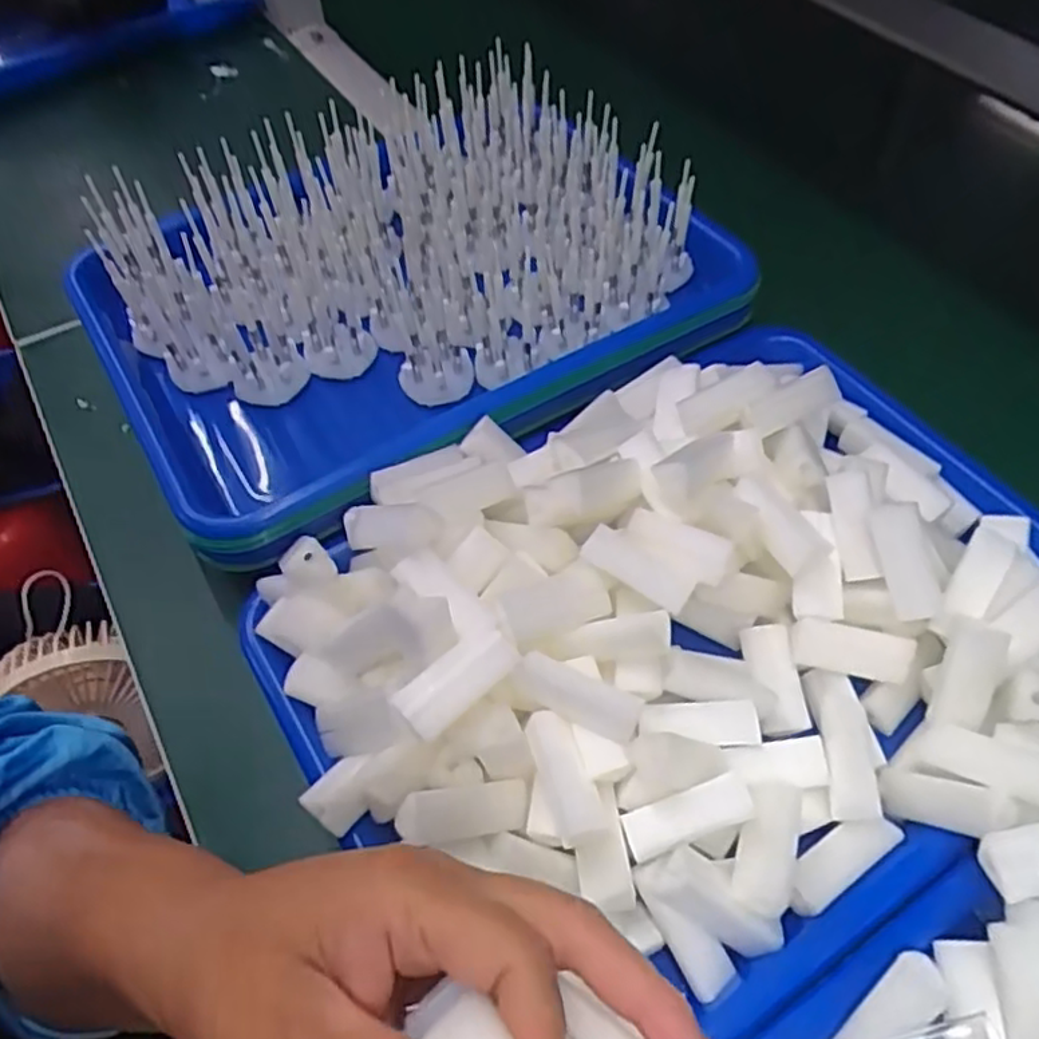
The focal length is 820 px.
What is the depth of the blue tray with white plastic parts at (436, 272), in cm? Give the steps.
Edges: (141, 450), (690, 173)
True size ≈ 34.0 cm
Size in pixels = √((690 − 141)² + (450 − 173)²) = 615 px
Distance from the camera = focal length × true size ÷ size in pixels = 820 × 34.0 ÷ 615 = 45.3 cm
